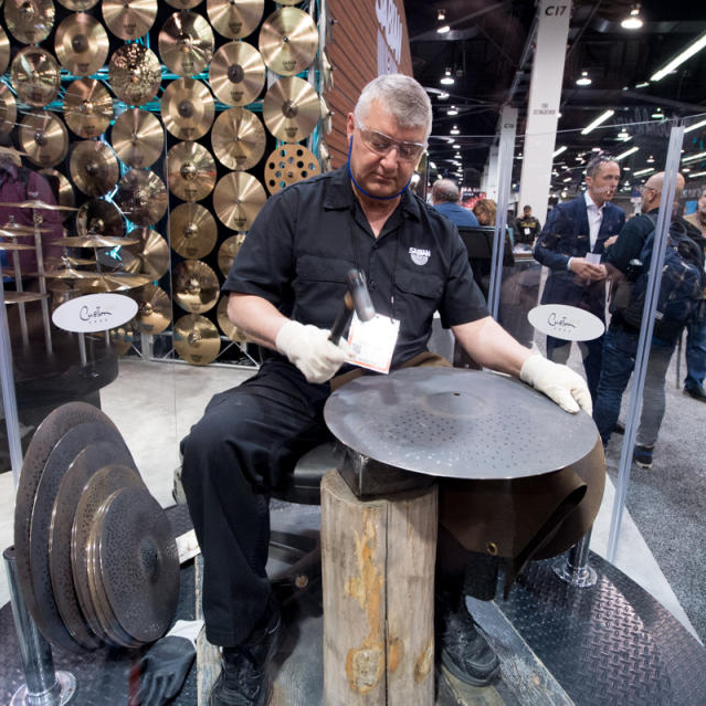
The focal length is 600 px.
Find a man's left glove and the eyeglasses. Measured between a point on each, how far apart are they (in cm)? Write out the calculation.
Man's left glove: at (557, 383), depth ≈ 129.9 cm
Eyeglasses: at (389, 144), depth ≈ 139.4 cm
Difference across the image ≈ 66.3 cm
Depth difference = 139.4 - 129.9 = 9.5 cm
Total distance = √(difference across the image² + depth difference²) = √(66.3² + 9.5²) = 67.0 cm
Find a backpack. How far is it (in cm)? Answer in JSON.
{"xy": [672, 282], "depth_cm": 197.4}
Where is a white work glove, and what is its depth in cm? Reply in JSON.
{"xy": [312, 350], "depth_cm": 122.3}
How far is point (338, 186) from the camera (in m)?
1.57
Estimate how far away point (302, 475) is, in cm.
127.4
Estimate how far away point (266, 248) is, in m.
1.51
